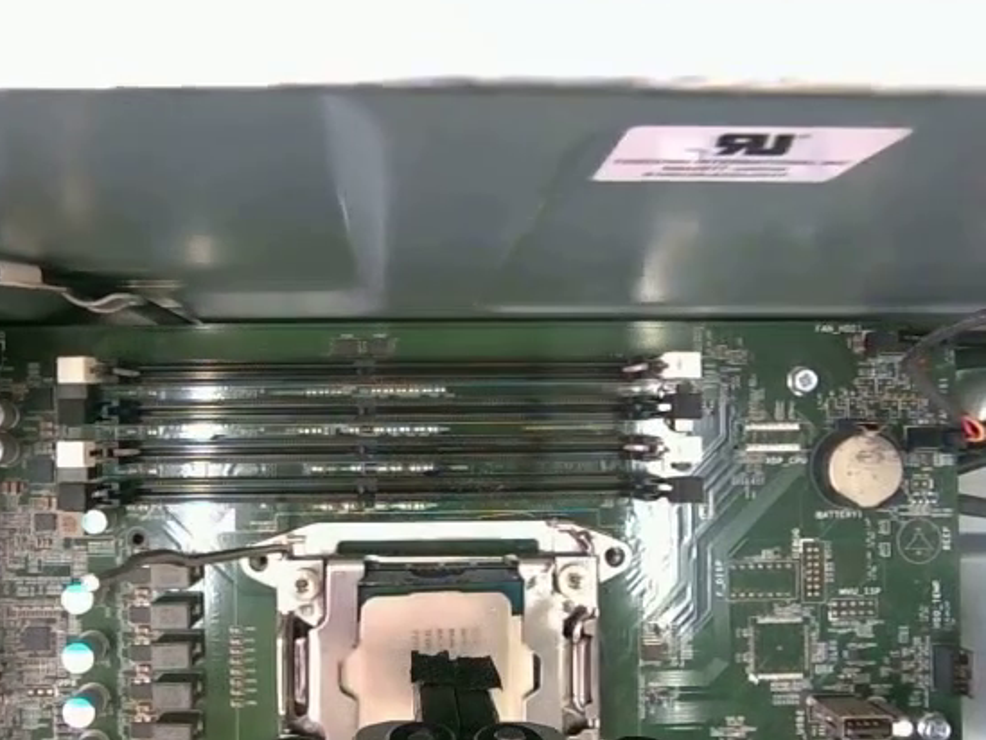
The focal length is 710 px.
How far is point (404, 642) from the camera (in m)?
0.182
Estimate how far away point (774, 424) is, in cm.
19.3
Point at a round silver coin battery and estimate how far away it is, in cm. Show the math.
Pixel: (850, 466)
Edges: (839, 443), (892, 496)
Size in the image = sqrt((892 - 839)**2 + (496 - 443)**2) = 75 px
Actual size ~ 2.0 cm
Distance = focal length * actual size / size in the image = 710 * 2.0 / 75 = 18.9 cm
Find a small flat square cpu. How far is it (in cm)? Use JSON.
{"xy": [440, 625], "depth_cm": 18.2}
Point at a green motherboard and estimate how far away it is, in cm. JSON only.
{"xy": [735, 568], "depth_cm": 19.2}
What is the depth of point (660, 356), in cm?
17.9
